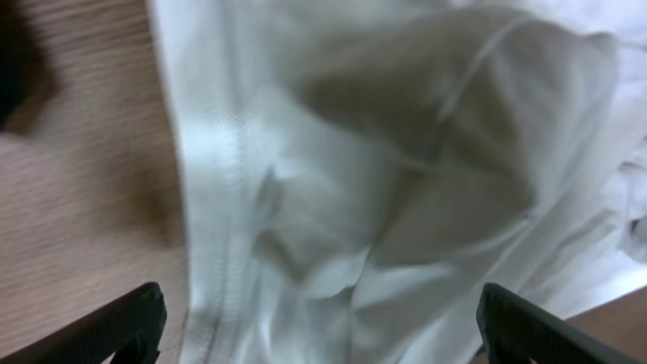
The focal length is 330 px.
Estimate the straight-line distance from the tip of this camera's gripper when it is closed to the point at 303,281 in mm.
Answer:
37

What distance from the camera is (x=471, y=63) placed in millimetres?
120

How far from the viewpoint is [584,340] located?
0.06 metres

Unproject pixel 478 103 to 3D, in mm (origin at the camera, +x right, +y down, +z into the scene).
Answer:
(60, -31, 127)

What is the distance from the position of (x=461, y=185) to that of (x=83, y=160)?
136mm

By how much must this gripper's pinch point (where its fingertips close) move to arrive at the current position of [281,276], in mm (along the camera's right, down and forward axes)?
(-16, 3, 33)

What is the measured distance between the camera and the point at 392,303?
0.15 metres

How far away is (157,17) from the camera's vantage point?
0.292ft

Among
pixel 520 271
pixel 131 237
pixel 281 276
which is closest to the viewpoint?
pixel 131 237

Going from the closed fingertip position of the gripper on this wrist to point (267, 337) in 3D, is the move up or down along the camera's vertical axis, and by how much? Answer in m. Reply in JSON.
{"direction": "down", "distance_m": 0.031}

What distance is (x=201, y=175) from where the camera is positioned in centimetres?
10.7

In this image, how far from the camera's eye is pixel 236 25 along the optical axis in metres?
0.10

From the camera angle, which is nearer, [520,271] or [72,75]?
[72,75]

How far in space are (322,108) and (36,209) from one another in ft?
0.30

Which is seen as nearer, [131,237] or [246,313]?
[131,237]

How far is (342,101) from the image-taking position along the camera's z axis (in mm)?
112

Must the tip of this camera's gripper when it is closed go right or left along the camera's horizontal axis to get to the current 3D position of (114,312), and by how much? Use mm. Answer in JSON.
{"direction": "left", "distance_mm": 46}

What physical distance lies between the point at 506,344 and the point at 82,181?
0.411ft

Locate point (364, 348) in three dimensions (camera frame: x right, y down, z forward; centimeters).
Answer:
(1.9, 7.8, 15.4)

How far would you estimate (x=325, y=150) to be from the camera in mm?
118

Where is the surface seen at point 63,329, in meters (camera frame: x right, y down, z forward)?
(-0.053, 0.030, 0.066)

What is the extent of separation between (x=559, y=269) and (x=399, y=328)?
10.4 centimetres

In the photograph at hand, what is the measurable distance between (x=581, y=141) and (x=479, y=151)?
6.0 cm

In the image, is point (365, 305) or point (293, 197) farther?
point (365, 305)

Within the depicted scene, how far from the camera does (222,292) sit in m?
0.12

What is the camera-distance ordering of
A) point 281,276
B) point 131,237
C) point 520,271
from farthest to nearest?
point 520,271 → point 281,276 → point 131,237

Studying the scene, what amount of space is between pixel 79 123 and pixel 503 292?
0.406ft
